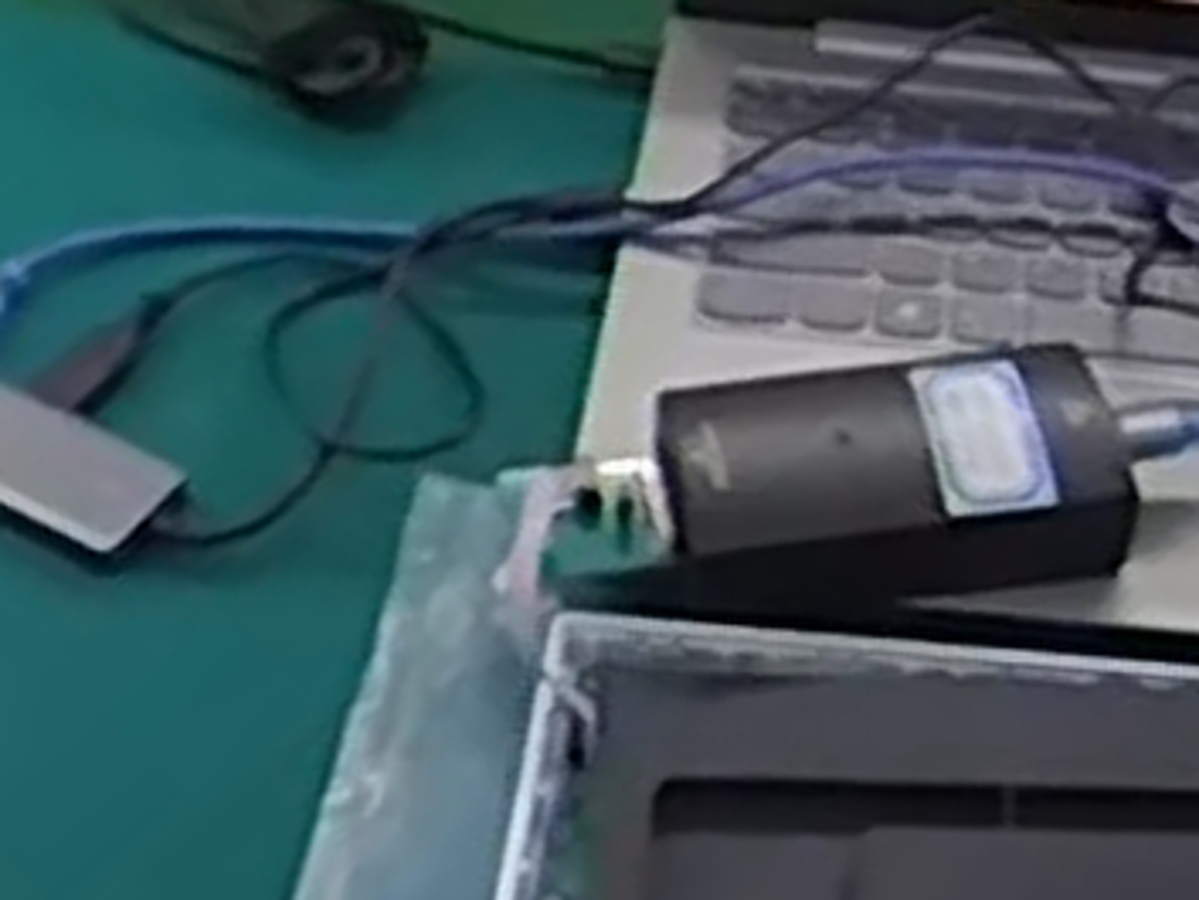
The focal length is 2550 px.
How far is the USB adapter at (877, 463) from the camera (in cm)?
57.3
